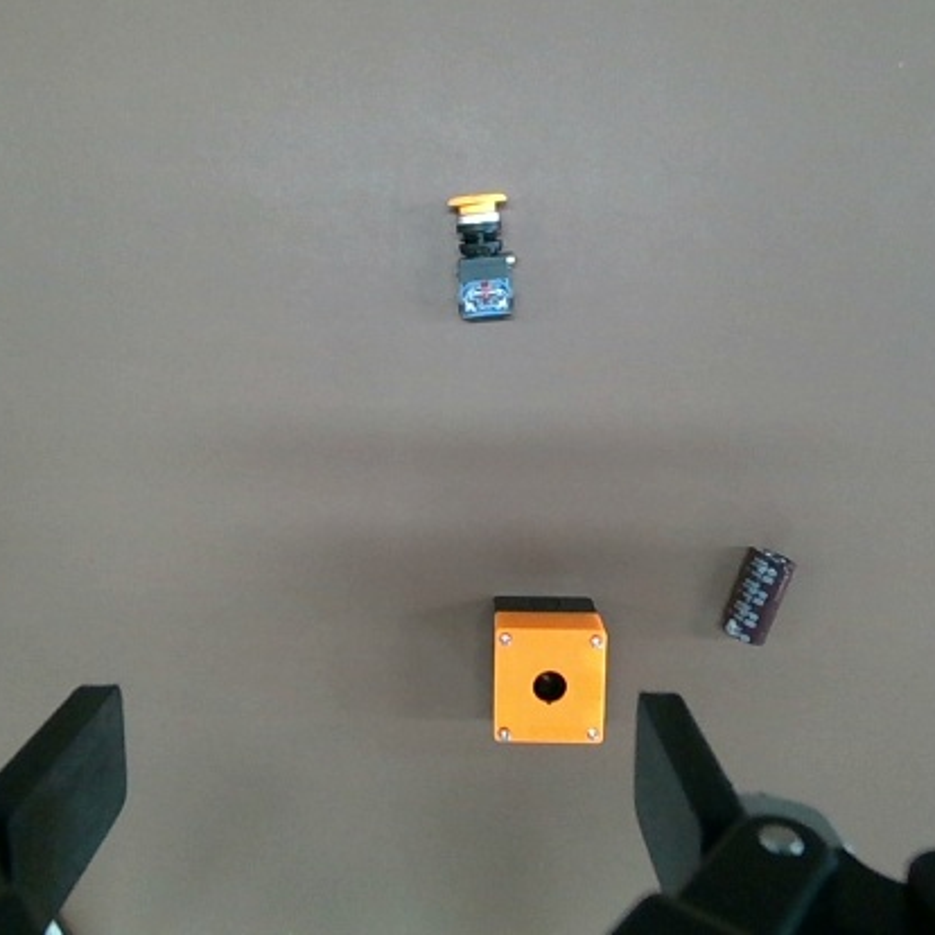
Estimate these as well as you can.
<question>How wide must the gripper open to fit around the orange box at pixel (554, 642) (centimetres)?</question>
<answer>7.1 cm.</answer>
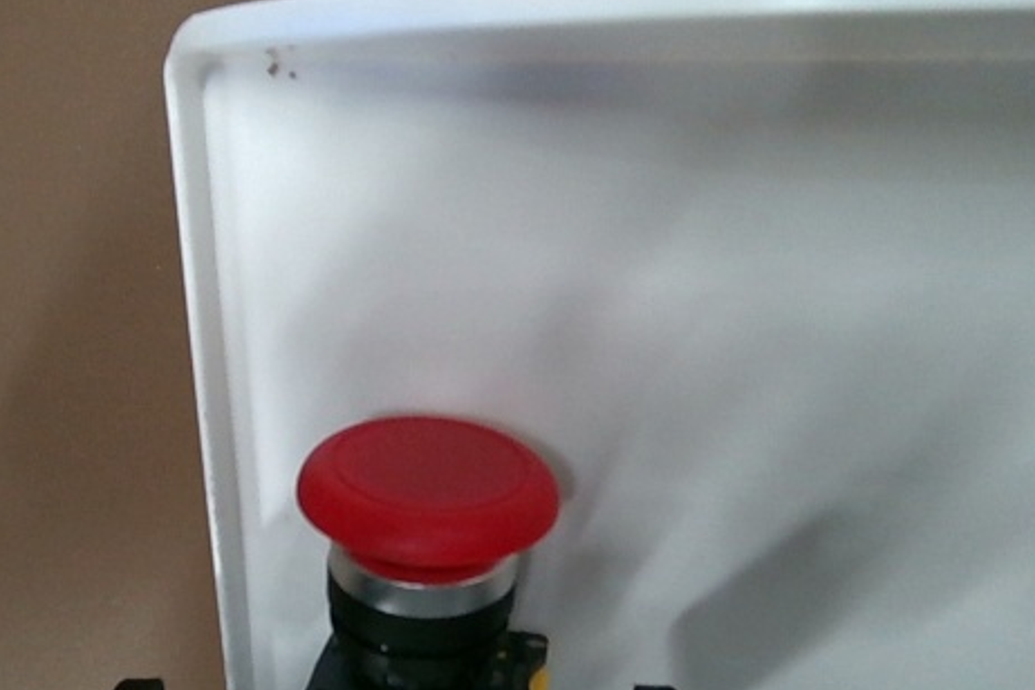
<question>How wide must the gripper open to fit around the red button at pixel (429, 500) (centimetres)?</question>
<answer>5.2 cm.</answer>
